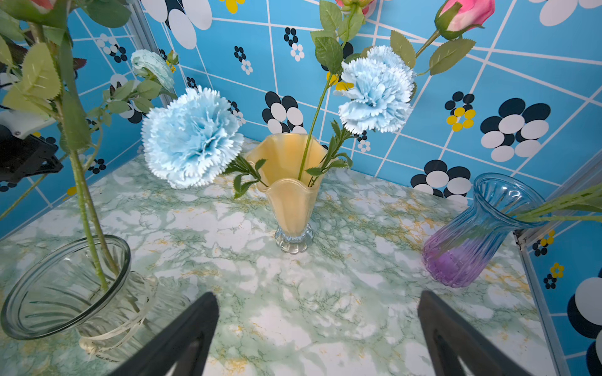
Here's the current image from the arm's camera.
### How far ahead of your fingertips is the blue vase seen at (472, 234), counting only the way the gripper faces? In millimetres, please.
234 mm

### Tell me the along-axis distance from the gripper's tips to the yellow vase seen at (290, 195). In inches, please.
8.8 in

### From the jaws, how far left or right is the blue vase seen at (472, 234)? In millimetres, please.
278 mm to the right

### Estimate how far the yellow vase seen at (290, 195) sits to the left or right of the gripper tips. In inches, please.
1.4 in to the left

